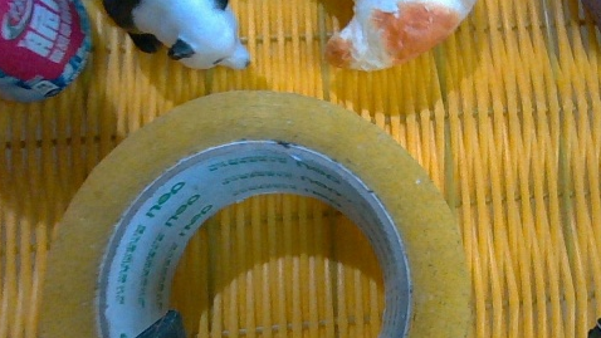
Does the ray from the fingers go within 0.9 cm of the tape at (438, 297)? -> no
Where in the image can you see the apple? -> I can't spot any apple.
